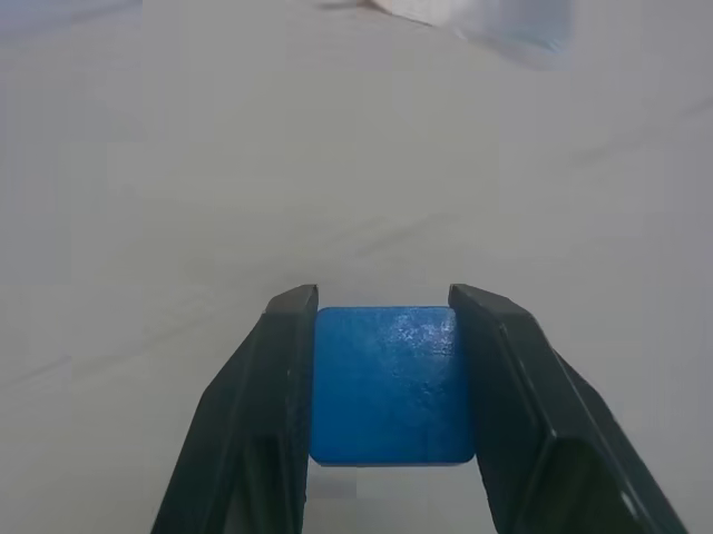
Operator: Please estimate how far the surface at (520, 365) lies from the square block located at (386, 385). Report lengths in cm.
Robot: 2.9 centimetres
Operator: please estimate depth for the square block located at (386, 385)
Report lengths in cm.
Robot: 8.6 centimetres
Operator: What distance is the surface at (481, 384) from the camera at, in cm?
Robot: 7.9 centimetres
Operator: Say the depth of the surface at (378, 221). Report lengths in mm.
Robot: 245 millimetres
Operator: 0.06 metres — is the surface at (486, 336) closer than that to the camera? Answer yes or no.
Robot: no
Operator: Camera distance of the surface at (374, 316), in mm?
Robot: 91 millimetres
